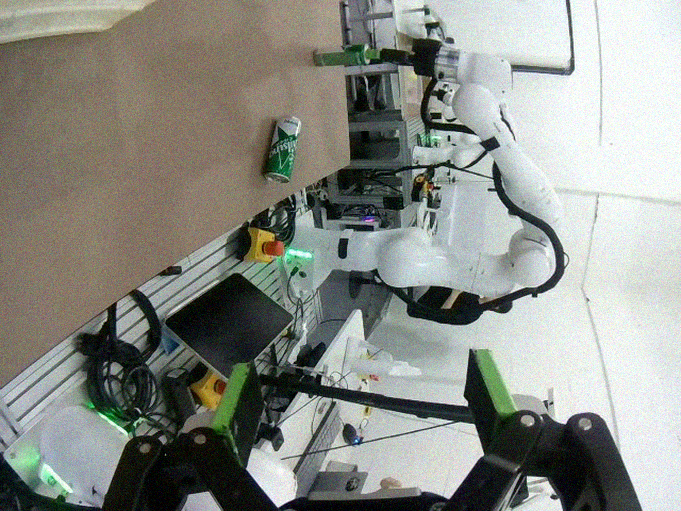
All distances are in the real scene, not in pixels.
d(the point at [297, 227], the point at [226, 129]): 52.9 centimeters
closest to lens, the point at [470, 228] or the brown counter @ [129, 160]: The brown counter @ [129, 160]
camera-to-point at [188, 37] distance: 49.6 centimeters
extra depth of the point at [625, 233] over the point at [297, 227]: 271.4 centimeters
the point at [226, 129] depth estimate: 62.0 centimeters
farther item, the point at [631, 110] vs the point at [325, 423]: The point at [631, 110]
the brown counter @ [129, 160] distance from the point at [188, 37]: 22.6 centimeters
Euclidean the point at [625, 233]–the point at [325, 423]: 449.9 centimeters
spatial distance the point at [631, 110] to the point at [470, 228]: 276.5 centimeters
